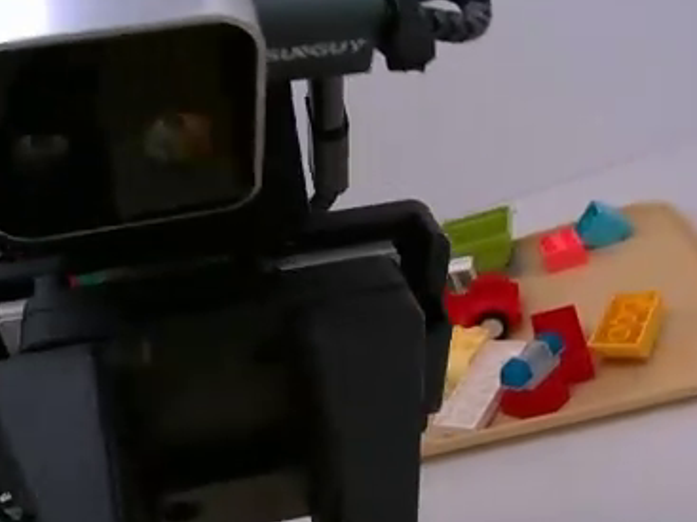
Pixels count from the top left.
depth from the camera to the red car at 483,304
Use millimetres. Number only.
608

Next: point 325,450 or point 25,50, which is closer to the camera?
point 25,50

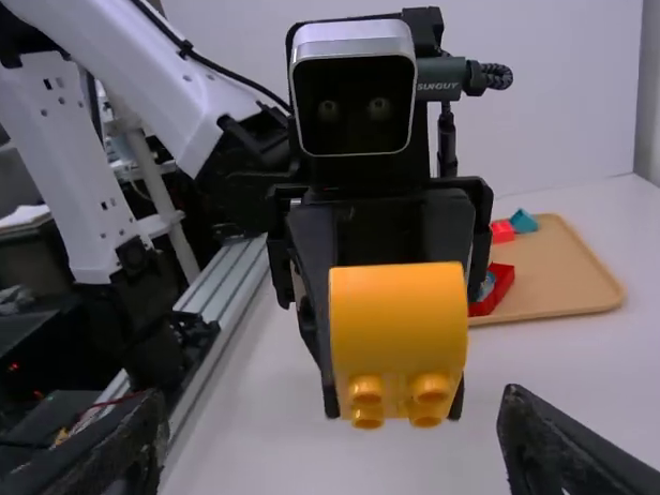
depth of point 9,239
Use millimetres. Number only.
1250

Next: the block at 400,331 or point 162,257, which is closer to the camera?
block at 400,331

